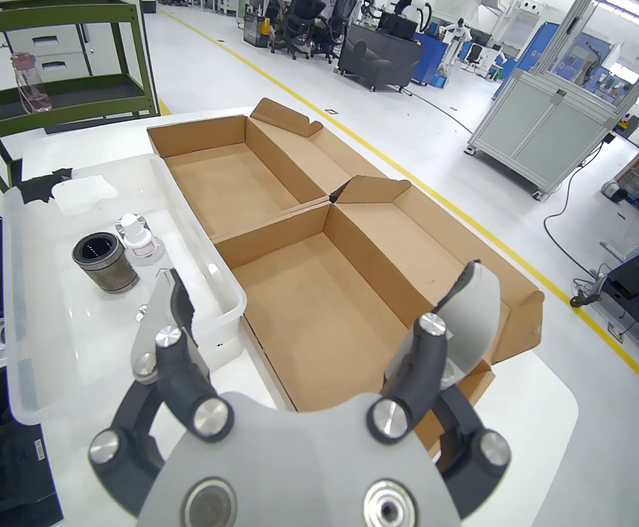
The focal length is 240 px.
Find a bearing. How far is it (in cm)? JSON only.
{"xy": [105, 262], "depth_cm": 27.1}
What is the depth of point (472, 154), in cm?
236.7
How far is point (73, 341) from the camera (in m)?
0.268
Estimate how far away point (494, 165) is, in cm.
232.0
